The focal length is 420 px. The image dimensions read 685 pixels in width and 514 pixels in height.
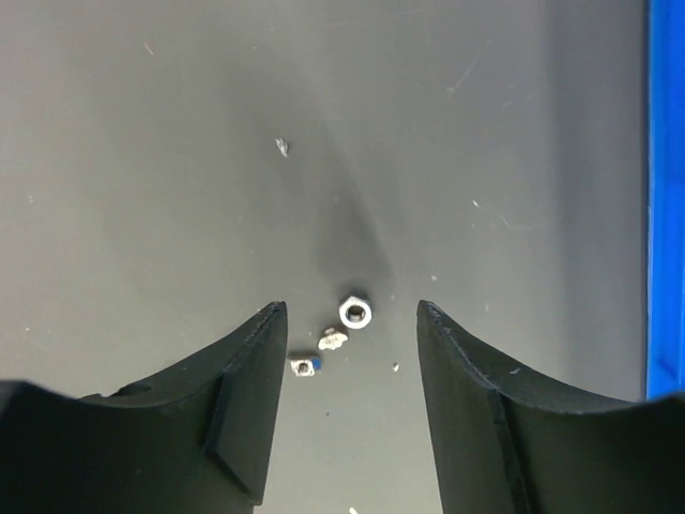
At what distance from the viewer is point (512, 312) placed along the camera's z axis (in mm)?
177

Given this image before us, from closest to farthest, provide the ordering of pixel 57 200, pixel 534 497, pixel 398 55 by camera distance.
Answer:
pixel 534 497
pixel 398 55
pixel 57 200

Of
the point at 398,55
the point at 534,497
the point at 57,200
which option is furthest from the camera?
the point at 57,200

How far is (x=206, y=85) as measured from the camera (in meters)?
0.15

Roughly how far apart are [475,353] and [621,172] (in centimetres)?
11.2

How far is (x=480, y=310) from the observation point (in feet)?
0.58

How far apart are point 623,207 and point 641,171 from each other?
0.56 inches

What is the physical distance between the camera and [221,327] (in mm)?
185

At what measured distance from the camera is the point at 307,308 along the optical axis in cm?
18.0

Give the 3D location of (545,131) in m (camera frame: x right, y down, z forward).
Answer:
(0.073, -0.047, 0.154)

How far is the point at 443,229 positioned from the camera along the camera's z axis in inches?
6.59

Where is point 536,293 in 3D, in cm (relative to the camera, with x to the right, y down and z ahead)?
(7.9, 1.5, 17.4)

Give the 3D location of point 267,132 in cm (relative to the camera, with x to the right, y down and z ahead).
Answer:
(-3.1, -4.8, 15.8)

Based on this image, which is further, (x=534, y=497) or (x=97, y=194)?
(x=97, y=194)

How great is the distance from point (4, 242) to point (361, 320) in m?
0.15

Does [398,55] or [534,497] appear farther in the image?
[398,55]

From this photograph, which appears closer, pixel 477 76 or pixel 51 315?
pixel 477 76

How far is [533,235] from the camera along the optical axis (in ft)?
0.55

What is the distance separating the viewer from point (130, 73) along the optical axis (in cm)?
15.3

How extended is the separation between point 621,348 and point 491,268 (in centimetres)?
7.1

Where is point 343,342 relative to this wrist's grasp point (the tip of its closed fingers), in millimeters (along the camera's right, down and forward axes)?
(-3, 18, 35)

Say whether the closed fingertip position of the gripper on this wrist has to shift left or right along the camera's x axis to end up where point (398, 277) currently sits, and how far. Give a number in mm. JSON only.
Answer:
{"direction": "right", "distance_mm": 20}

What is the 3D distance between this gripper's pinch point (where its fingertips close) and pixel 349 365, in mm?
49

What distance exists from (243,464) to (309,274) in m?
0.09

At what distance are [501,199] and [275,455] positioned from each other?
0.16 metres

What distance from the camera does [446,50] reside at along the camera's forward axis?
0.482 ft

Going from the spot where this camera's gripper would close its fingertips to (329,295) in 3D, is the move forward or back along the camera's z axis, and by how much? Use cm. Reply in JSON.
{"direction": "forward", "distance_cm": 2.9}
